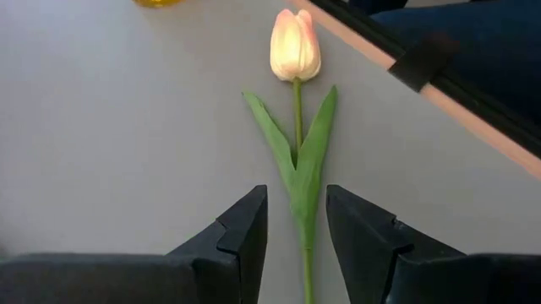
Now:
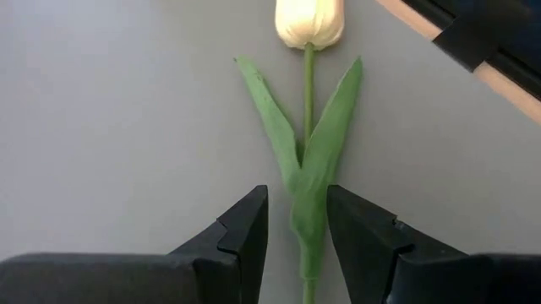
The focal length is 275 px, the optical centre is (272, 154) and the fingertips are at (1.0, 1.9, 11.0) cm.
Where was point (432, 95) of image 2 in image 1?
[389, 111]
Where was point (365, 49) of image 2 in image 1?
[339, 79]
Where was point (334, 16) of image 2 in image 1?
[313, 56]
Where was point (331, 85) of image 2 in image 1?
[315, 107]
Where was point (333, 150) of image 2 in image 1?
[319, 154]
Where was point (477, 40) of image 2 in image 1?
[422, 66]
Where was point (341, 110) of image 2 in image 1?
[323, 126]
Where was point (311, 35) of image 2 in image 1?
[298, 71]
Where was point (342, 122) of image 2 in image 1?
[324, 135]
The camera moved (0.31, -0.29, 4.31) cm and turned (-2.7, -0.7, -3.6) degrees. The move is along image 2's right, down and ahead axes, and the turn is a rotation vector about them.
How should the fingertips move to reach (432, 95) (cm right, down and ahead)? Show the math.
In image 1: (389, 111)
Lens distortion: small
Without the rotation = (389, 111) rotated by (2.7, 0.7, 3.6) degrees = (397, 105)
Parallax in x = 397 - 432 = -35 px
Pixels from centre = 397 - 272 = 125 px
Depth = (focal length * move right - pixels from centre * move ahead) / parallax = (275 * 0.31 - 125 * 4.31) / (-35) = (85.25 - 538.75) / (-35) = -453.5 / (-35) = 13.0 cm
Right of the camera = (x - centre x) * depth / focal length = (432 - 272) * 13.0 / 275 = 7.6 cm
Down from the camera = (y - centre y) * depth / focal length = (95 - 154) * 13.0 / 275 = -2.8 cm
Offset = (right, down, depth) - fingertips = (7.6, -2.8, 13.0) - (1.0, 1.9, 11.0) = (6.6, -4.7, 2.0) cm
Between the fingers? no
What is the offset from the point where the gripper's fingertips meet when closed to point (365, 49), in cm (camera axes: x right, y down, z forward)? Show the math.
In image 1: (339, 79)
Lens distortion: small
Without the rotation = (339, 79) rotated by (2.7, 0.7, 3.6) degrees = (349, 69)
Parallax in y = 69 - 49 = 20 px
Pixels from centre = 69 - 154 = -85 px
Depth = (focal length * move down - pixels from centre * move ahead) / parallax = (275 * (-0.29) - (-85) * 4.31) / 20 = (-79.75 - (-366.35)) / 20 = 286.6 / 20 = 14.3 cm
Right of the camera = (x - centre x) * depth / focal length = (365 - 272) * 14.3 / 275 = 4.8 cm
Down from the camera = (y - centre y) * depth / focal length = (49 - 154) * 14.3 / 275 = -5.5 cm
Offset = (right, down, depth) - fingertips = (4.8, -5.5, 14.3) - (1.0, 1.9, 11.0) = (3.8, -7.4, 3.3) cm
Between the fingers? no
